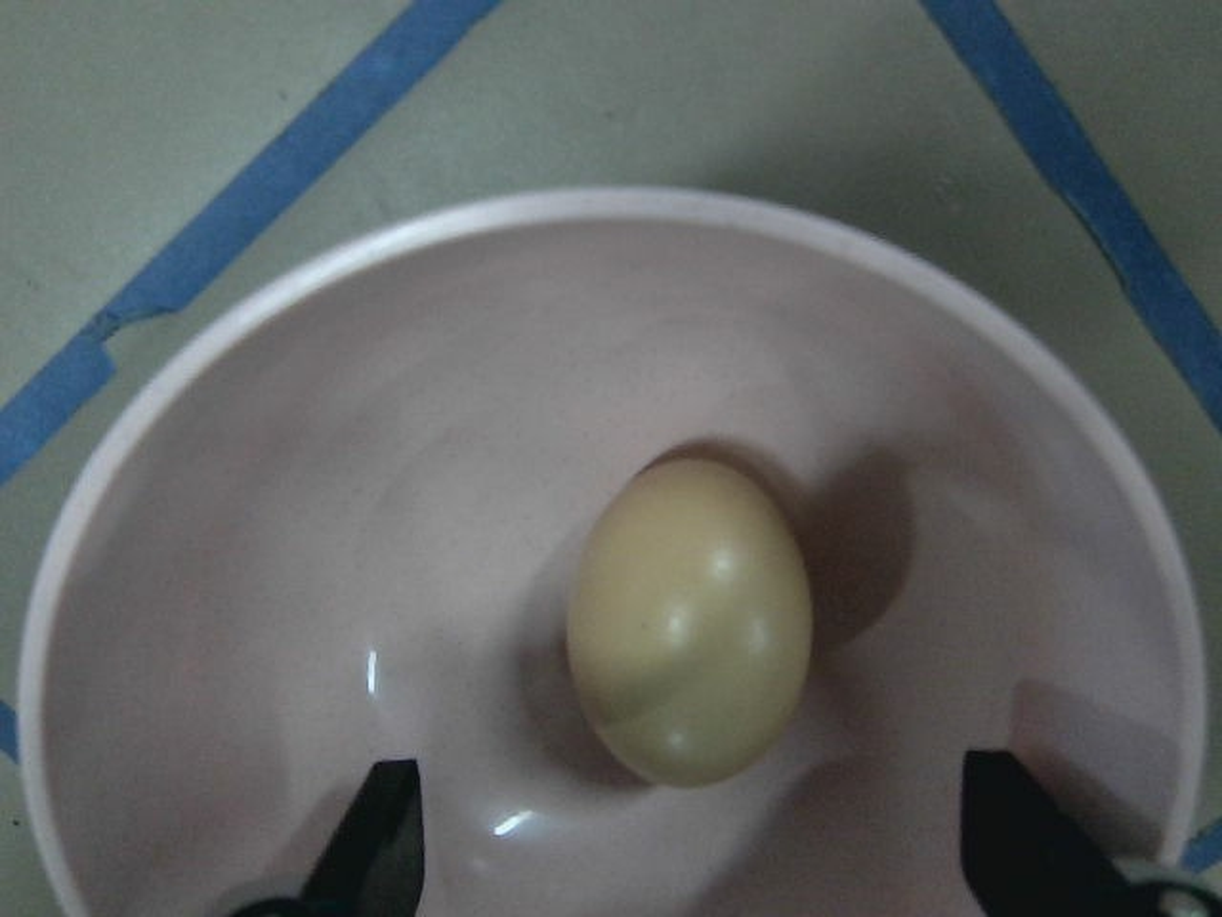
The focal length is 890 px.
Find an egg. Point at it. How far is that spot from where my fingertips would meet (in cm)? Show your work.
Where the fingertips would meet: at (684, 779), depth ~ 16.0 cm
Egg: at (690, 610), depth ~ 14.5 cm
Forward = object depth - fingertip depth = 14.5 - 16.0 = -1.5 cm
Right of the fingertips ~ 0.0 cm
Down from the fingertips ~ -3.3 cm
Straight-line distance = sqrt(forward**2 + right**2 + down**2) = sqrt((-1.5)**2 + 0.0**2 + (-3.3)**2) = 3.6 cm
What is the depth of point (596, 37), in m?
0.153
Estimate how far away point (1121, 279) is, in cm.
16.6
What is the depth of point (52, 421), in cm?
17.0
